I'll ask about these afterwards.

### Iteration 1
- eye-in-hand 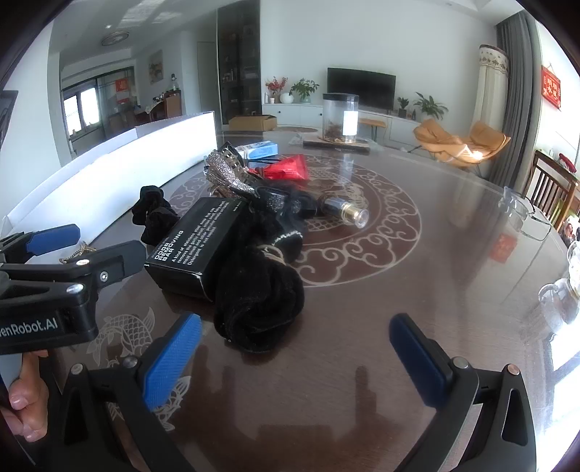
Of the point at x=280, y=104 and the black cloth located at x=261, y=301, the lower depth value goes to the black cloth located at x=261, y=301.
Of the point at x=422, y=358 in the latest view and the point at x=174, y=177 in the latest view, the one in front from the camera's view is the point at x=422, y=358 in the latest view.
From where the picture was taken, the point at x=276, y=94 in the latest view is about 2683 mm away.

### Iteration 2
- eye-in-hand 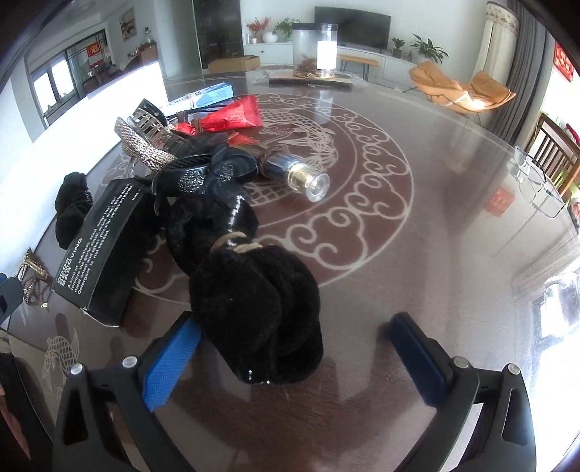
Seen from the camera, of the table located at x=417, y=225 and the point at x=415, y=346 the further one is the table located at x=417, y=225.
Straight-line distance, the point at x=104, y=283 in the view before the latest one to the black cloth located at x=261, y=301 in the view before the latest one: 92 mm.

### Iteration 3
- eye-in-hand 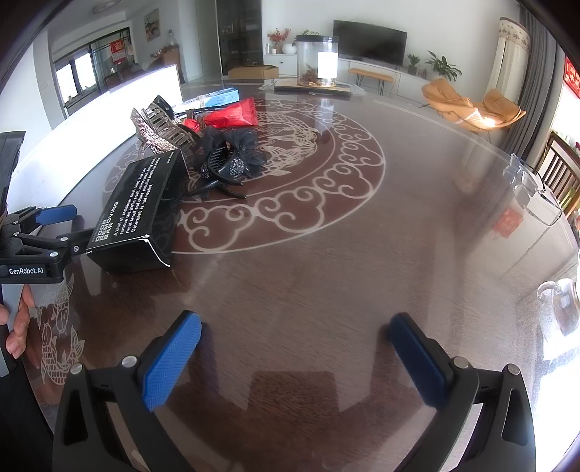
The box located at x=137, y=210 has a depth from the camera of 118 mm.

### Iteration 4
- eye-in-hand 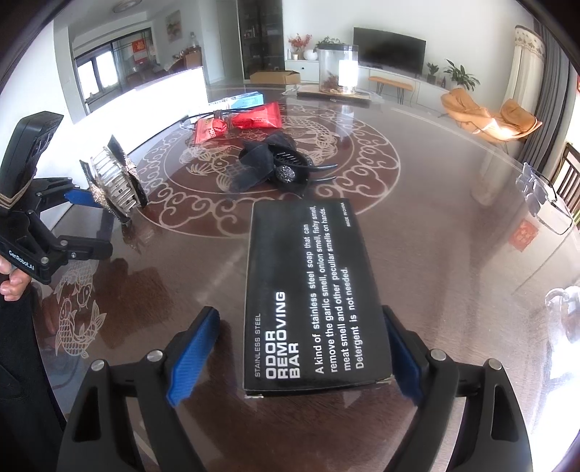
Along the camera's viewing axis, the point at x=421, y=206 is 177 mm out.
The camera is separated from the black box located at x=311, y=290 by 93 mm.
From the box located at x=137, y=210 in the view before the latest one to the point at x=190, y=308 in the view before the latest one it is 72 mm.
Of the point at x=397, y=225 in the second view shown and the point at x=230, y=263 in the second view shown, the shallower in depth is the point at x=230, y=263 in the second view shown.
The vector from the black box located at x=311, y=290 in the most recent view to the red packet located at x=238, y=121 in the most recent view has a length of 270 mm.
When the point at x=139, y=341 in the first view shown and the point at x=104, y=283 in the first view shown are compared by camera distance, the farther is the point at x=139, y=341 in the first view shown.
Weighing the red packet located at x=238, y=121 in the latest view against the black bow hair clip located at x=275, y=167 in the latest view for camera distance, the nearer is the black bow hair clip.
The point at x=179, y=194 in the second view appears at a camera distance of 130 mm.
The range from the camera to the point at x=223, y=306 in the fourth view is 127 mm.
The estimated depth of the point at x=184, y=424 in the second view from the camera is 81 mm.
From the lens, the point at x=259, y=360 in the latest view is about 76 mm away.
